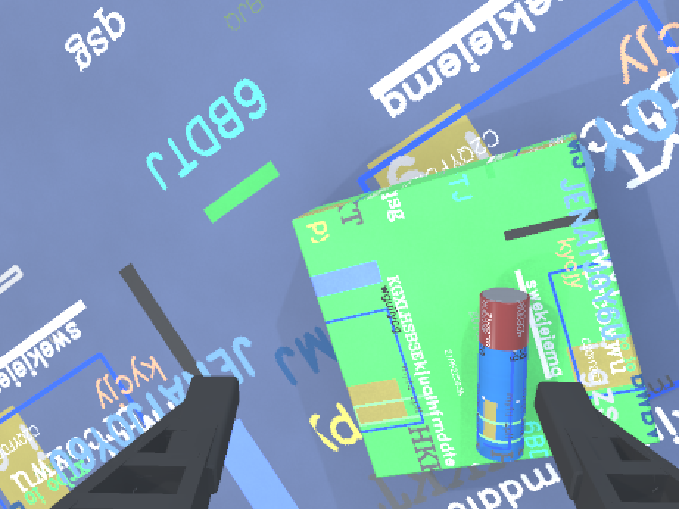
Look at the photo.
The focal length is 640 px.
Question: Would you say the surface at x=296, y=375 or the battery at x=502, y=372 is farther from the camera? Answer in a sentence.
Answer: The surface at x=296, y=375 is deeper.

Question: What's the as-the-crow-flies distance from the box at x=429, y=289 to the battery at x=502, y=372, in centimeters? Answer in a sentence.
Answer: They're about 3.4 cm apart.

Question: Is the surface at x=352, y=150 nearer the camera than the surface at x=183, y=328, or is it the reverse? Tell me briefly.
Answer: The surface at x=352, y=150, I think.

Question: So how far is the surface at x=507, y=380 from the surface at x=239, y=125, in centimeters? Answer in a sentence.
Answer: That's roughly 12.9 cm.

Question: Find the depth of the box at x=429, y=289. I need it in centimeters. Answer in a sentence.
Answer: I'd say 19.9 cm.

